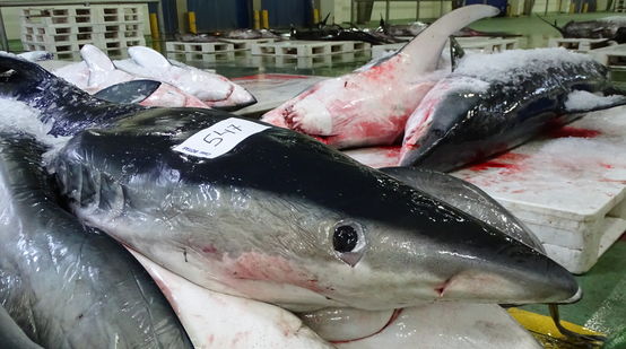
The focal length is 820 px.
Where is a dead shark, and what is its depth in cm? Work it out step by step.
Pixel: (288, 217)
Edge pixels: (58, 158), (577, 294)
Span in the image = √((577 − 58)² + (294 − 158)²) = 537 px
Real span ≈ 55.0 cm
Depth = focal length × real span ÷ span in the image = 820 × 55.0 ÷ 537 = 84.0 cm
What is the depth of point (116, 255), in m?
0.84
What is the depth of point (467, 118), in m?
1.16
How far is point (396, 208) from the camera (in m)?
0.83
